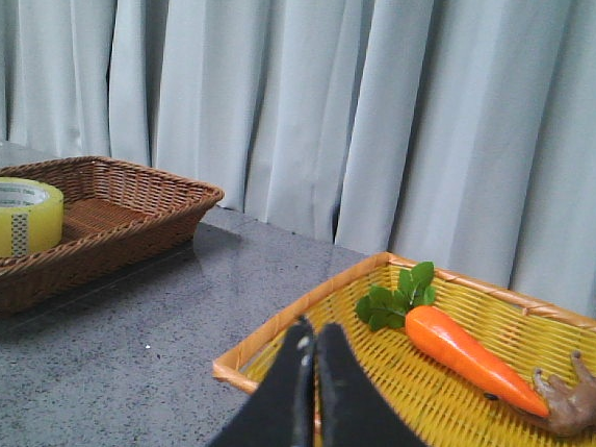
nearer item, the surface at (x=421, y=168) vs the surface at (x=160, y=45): the surface at (x=421, y=168)
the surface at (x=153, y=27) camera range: 31.6 inches
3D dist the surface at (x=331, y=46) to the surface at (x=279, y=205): 9.4 inches
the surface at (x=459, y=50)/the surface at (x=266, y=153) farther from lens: the surface at (x=266, y=153)
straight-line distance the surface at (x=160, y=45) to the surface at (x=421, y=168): 17.7 inches
